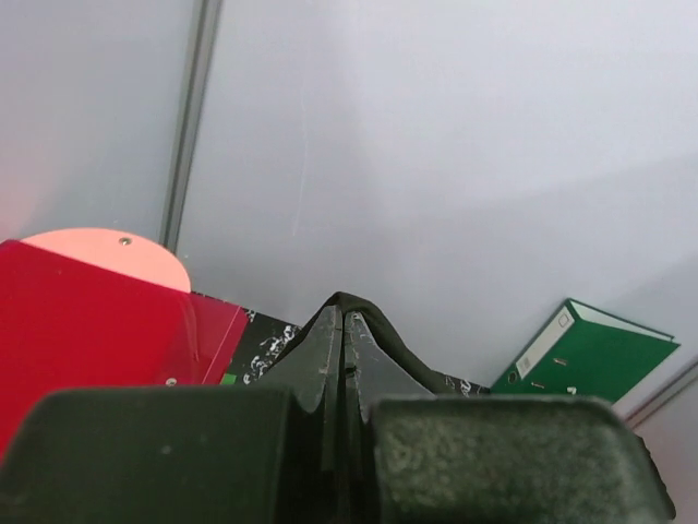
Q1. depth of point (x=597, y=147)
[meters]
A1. approximately 0.72 meters

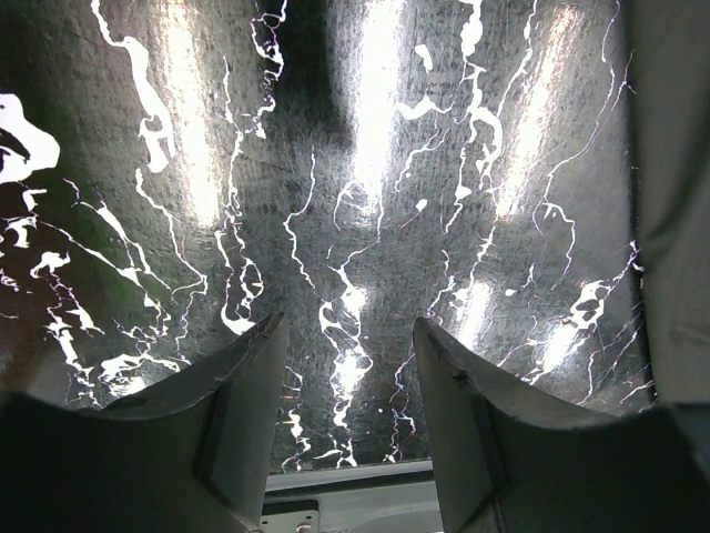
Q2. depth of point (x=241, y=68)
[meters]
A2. approximately 0.16 meters

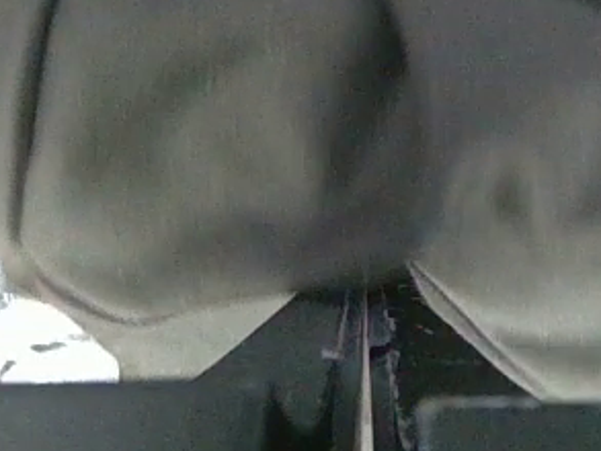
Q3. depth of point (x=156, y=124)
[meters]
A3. approximately 0.11 meters

